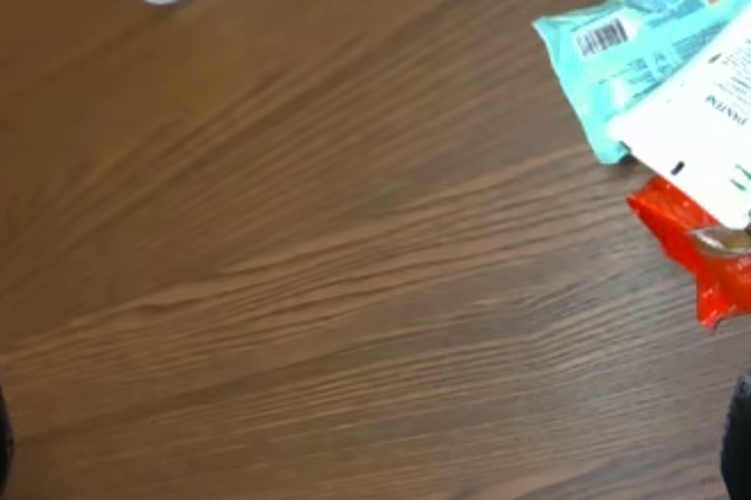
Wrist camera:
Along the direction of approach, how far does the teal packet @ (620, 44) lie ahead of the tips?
~290 millimeters
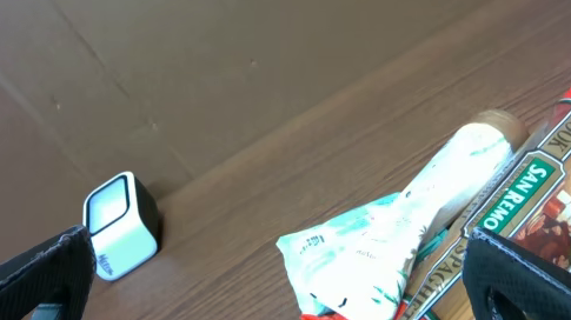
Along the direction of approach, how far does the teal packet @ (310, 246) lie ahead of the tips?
~167 millimeters
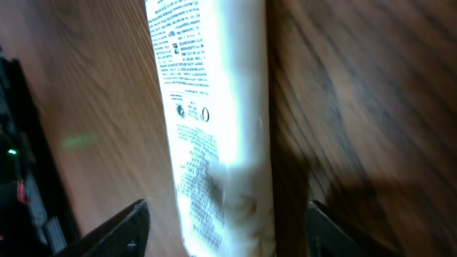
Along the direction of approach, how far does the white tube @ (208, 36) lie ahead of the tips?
~15 millimeters
